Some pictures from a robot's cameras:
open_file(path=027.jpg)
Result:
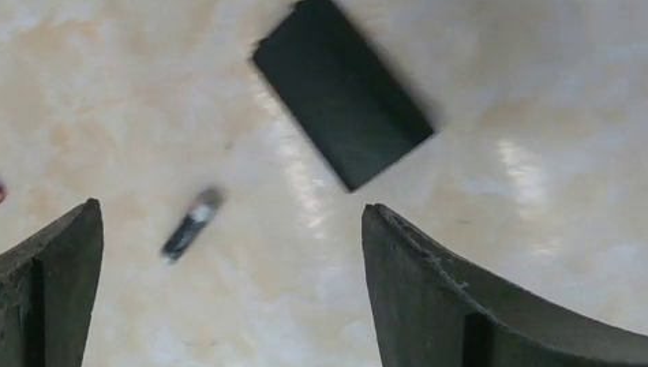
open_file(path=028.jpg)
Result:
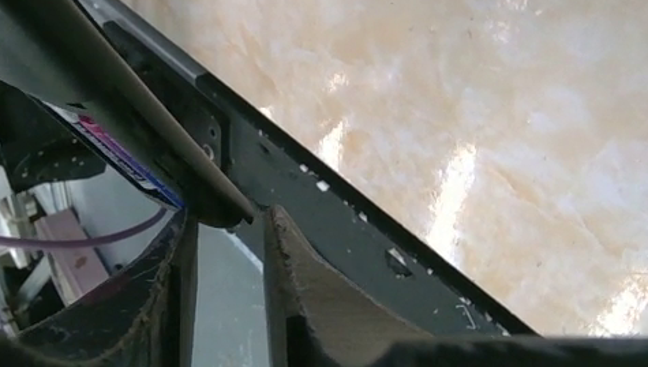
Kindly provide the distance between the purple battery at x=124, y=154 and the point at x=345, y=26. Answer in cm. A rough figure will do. 21 cm.
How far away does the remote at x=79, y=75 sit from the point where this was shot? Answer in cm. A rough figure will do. 9 cm.
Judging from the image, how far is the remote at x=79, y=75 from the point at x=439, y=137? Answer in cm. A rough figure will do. 22 cm.
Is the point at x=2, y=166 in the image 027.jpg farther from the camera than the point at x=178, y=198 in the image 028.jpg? Yep.
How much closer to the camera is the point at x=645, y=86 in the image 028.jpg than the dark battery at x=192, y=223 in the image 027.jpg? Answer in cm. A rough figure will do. 4 cm.
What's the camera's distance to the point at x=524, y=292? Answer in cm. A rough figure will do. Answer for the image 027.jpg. 10 cm.
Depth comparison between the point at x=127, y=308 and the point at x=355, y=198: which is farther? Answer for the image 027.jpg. The point at x=127, y=308.
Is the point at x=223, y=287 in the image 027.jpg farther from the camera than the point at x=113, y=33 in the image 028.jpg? Nope.
